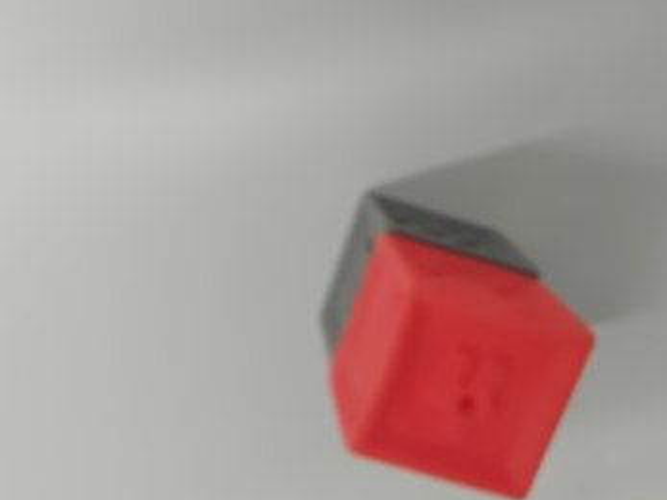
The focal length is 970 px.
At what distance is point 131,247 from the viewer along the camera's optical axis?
362mm

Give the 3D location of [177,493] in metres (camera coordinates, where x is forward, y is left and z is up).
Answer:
(0.390, 0.063, -0.099)

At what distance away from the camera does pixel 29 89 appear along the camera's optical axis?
0.344 m

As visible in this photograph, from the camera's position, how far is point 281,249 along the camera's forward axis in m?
0.369

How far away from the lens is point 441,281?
0.286 meters

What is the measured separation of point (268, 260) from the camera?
0.369 meters

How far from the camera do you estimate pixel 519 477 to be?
283mm

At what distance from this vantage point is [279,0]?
0.346m

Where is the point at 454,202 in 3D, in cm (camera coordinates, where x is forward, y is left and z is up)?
(37.1, -4.5, 1.8)

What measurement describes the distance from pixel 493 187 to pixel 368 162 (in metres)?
0.048

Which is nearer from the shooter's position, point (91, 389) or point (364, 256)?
point (364, 256)

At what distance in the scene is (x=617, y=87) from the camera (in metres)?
0.366

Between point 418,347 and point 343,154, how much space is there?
4.37 inches

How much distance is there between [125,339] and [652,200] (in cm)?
20.6

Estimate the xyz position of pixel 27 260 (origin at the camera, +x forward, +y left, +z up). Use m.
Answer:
(0.359, 0.115, -0.004)

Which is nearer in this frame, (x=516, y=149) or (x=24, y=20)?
(x=24, y=20)

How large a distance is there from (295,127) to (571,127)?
10.1 cm

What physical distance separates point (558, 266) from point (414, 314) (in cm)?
13.0

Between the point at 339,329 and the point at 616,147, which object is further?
the point at 616,147

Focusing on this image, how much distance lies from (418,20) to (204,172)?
0.307 ft

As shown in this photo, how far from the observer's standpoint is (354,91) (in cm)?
35.7
